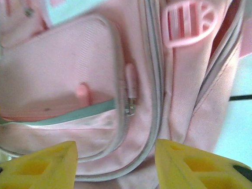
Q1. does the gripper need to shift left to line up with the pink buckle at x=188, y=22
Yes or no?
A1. No.

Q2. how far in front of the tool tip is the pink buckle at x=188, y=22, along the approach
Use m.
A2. Roughly 0.068 m.

